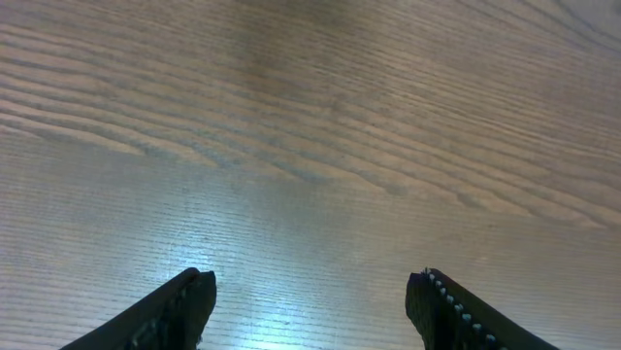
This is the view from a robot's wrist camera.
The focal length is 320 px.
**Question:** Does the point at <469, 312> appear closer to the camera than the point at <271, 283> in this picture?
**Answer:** yes

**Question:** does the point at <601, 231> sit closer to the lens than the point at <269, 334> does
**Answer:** no

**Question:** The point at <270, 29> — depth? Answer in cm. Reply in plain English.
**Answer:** The depth is 27.3 centimetres.

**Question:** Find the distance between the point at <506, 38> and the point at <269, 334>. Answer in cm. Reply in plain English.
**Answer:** Looks like 37.9 centimetres.

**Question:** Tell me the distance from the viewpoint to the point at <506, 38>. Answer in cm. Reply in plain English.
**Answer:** 32.1 centimetres, roughly.

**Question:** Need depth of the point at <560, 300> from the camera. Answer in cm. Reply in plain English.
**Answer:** 36.7 centimetres.

